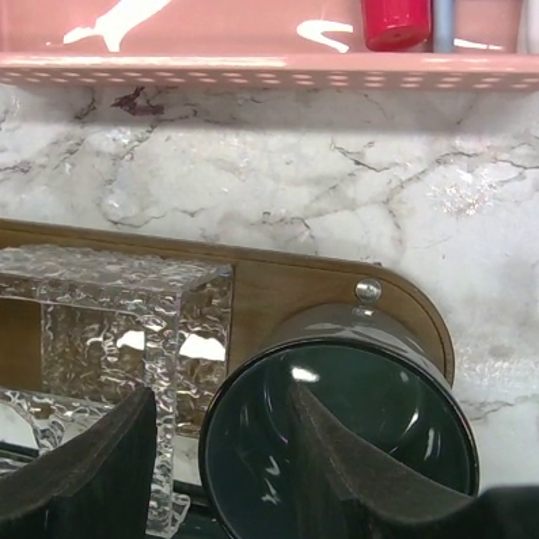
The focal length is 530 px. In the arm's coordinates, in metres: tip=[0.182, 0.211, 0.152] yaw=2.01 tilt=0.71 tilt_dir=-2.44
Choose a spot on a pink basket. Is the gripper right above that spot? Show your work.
Pink basket: pixel (211, 63)
Spot straight below the gripper: (240, 376)
Gap right in the image ≈ -0.015 m
Gap up in the image ≈ 0.103 m
Image right, in the arm's axes = (cos(yaw), sin(yaw)) = (cos(2.01), sin(2.01)) = (-0.425, 0.905)
Image up, in the arm's axes = (-sin(yaw), cos(yaw)) = (-0.905, -0.425)
Move = gap right * image right + gap up * image up = -0.015 * (-0.425, 0.905) + 0.103 * (-0.905, -0.425) = (-0.087, -0.057) m
Goal = tip + move = (0.182, 0.211) + (-0.087, -0.057) = (0.095, 0.154) m
Length of the move = sqrt((-0.087)^2 + (-0.057)^2) = 0.104 m
Lined up (within 0.02 m)? 0.104 >= 0.02, so no
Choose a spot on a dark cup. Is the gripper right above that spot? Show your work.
Dark cup: pixel (374, 407)
Spot straight below the gripper: (240, 376)
Gap right in the image ≈ 0.044 m
Gap up in the image ≈ -0.036 m
Image right, in the arm's axes = (cos(yaw), sin(yaw)) = (cos(2.01), sin(2.01)) = (-0.425, 0.905)
Image up, in the arm's axes = (-sin(yaw), cos(yaw)) = (-0.905, -0.425)
Move = gap right * image right + gap up * image up = 0.044 * (-0.425, 0.905) + (-0.036) * (-0.905, -0.425) = (0.014, 0.055) m
Goal = tip + move = (0.182, 0.211) + (0.014, 0.055) = (0.196, 0.266) m
Length of the move = sqrt(0.014^2 + 0.055^2) = 0.057 m
Lined up (within 0.02 m)? 0.057 >= 0.02, so no
